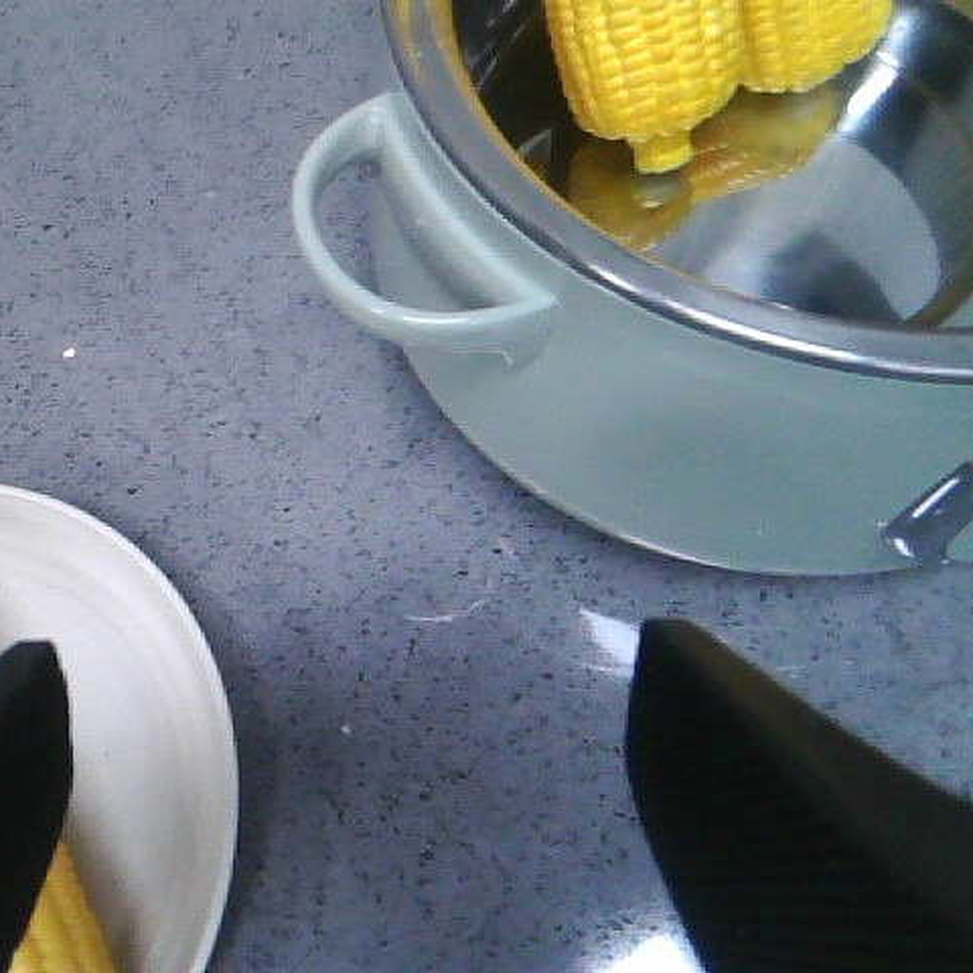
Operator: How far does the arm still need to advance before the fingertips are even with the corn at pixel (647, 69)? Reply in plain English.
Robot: Moving straight along its axis, the tool tip reaches the level of the corn at pixel (647, 69) after 192 millimetres.
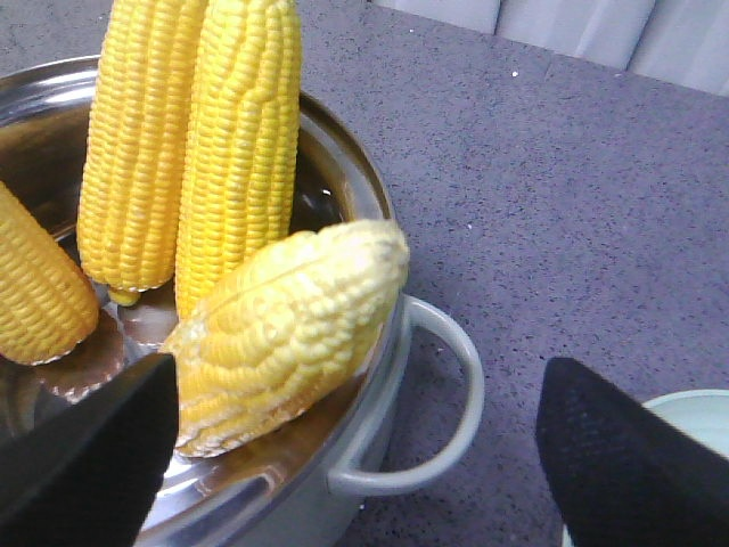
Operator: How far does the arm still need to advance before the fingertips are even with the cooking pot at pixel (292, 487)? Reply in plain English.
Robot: Moving straight along its axis, the tool tip reaches the level of the cooking pot at pixel (292, 487) after 36 millimetres.
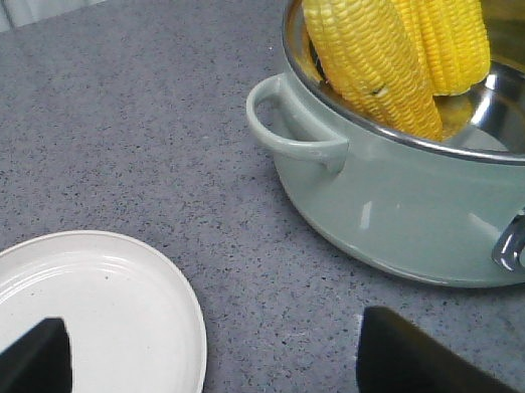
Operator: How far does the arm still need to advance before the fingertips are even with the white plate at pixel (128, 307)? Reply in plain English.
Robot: Moving straight along its axis, the tool tip reaches the level of the white plate at pixel (128, 307) after 208 millimetres.
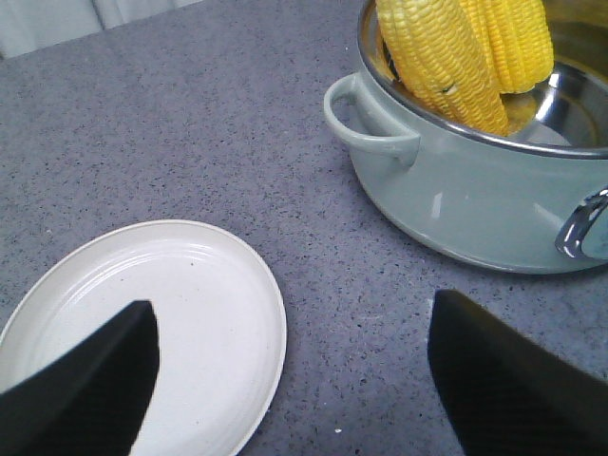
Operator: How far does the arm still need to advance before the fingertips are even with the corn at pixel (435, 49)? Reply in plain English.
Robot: Moving straight along its axis, the tool tip reaches the level of the corn at pixel (435, 49) after 171 millimetres.
